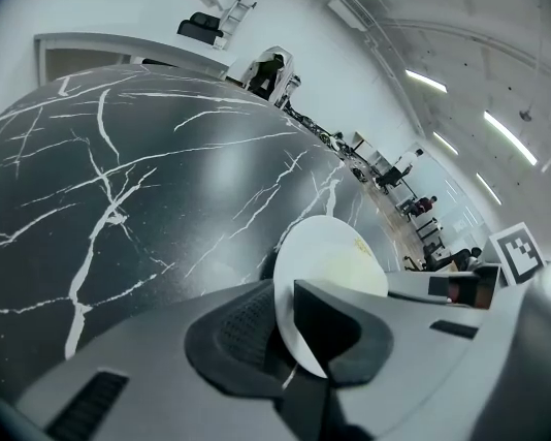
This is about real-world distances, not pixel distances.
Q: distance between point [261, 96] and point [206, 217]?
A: 265.1 cm
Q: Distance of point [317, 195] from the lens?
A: 23.8 cm
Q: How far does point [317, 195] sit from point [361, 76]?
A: 521.9 cm
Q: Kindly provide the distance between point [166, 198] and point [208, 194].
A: 3.7 cm
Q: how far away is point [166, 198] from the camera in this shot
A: 11.1 cm
